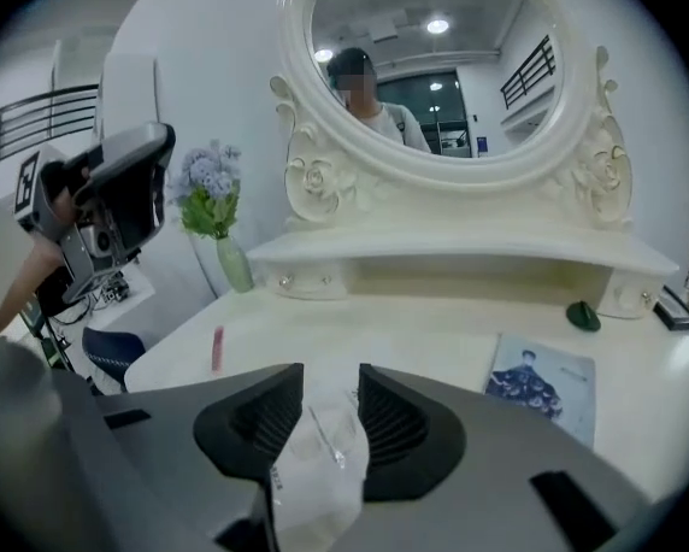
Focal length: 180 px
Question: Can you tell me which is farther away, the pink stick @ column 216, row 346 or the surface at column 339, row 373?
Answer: the pink stick @ column 216, row 346

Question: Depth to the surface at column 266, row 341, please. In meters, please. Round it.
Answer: 0.22 m

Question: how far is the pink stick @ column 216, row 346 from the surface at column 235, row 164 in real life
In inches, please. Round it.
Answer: 12 in

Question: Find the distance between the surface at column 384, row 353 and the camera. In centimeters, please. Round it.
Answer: 18 cm

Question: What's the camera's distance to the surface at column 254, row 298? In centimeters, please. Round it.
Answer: 34 cm

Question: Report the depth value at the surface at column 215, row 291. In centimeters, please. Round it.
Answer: 80 cm

